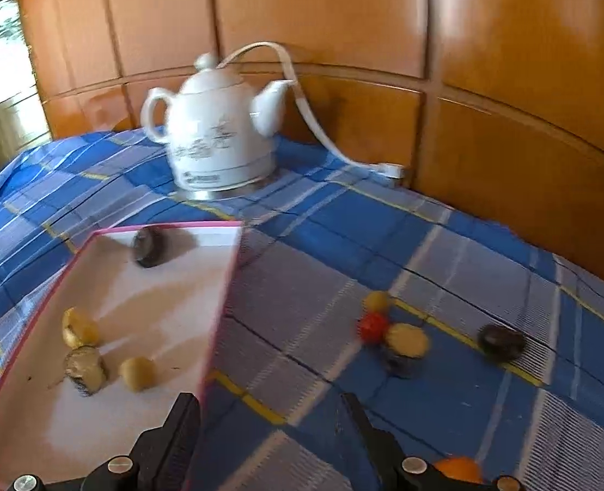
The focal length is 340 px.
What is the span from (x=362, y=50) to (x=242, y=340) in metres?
0.421

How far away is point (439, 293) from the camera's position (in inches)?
12.20

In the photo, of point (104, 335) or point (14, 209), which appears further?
point (14, 209)

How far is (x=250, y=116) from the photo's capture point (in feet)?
1.337

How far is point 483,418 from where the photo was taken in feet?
0.674

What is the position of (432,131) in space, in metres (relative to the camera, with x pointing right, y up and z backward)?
(0.185, 0.168, -0.434)

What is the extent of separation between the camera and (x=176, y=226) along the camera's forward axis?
1.132 ft

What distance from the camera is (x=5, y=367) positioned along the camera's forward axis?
0.614ft

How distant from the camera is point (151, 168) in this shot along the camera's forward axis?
532mm

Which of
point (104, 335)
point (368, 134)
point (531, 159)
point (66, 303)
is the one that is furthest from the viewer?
point (368, 134)

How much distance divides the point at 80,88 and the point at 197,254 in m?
0.997

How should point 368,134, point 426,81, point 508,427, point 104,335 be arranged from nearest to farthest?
1. point 508,427
2. point 104,335
3. point 426,81
4. point 368,134

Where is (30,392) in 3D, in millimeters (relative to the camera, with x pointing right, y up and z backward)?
(-237, -117, -200)

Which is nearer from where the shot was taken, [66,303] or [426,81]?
[66,303]

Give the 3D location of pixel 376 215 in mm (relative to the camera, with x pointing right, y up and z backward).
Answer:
(93, 39, -411)

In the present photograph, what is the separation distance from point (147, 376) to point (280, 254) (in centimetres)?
18.2

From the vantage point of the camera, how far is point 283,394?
22.2 centimetres

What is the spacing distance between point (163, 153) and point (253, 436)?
0.552 metres

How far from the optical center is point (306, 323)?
277 mm

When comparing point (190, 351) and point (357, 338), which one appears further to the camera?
point (357, 338)

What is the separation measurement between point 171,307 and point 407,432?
0.225 metres

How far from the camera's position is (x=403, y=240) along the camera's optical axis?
373 millimetres

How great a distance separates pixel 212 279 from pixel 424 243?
237 millimetres
